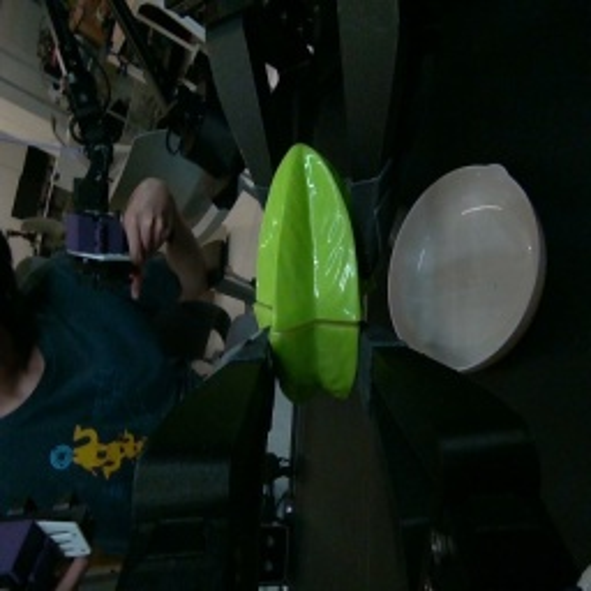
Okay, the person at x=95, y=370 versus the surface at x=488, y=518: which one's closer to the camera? the surface at x=488, y=518
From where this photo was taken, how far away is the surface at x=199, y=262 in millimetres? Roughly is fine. 796 mm
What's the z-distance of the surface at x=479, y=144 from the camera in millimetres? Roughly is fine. 319 mm
